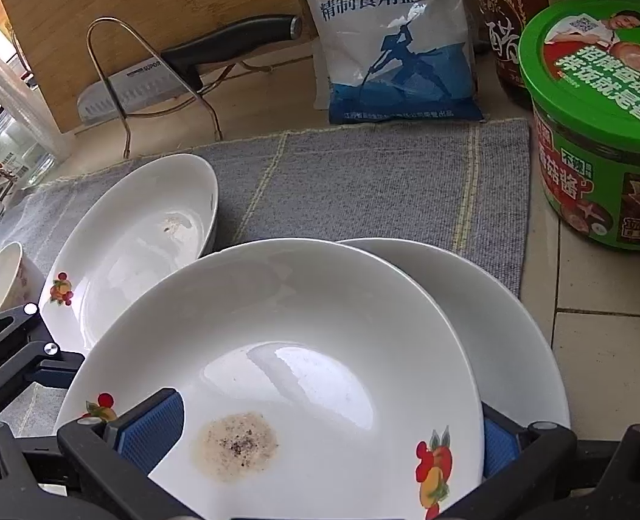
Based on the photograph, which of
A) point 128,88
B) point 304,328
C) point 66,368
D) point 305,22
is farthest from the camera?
point 128,88

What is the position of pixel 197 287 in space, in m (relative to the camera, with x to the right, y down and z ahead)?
(-0.046, 0.010, 0.168)

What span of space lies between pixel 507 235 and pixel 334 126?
0.161m

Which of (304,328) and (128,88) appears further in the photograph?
(128,88)

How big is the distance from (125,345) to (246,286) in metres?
0.058

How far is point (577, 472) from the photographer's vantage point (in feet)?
0.246

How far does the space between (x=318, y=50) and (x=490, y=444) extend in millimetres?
306

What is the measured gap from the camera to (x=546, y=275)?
0.607 feet

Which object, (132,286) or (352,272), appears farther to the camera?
(132,286)

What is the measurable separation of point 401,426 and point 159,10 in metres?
0.367

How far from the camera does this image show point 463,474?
0.100m

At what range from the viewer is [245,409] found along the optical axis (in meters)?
0.155

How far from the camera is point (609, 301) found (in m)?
0.165

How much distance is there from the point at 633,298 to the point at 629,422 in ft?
0.177

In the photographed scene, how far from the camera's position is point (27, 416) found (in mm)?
289

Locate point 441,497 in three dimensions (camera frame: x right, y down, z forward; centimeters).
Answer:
(3.2, 6.2, 10.4)

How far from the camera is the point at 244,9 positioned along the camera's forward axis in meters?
0.307

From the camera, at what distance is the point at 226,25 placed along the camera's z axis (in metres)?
0.304

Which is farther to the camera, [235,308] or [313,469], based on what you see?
[235,308]

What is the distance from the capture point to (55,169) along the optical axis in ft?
1.894

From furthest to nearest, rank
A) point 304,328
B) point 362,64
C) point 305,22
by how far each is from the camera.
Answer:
1. point 305,22
2. point 362,64
3. point 304,328

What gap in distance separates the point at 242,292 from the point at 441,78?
0.572 ft

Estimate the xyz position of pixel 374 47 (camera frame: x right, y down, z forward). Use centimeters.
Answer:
(3.3, -13.2, 25.8)
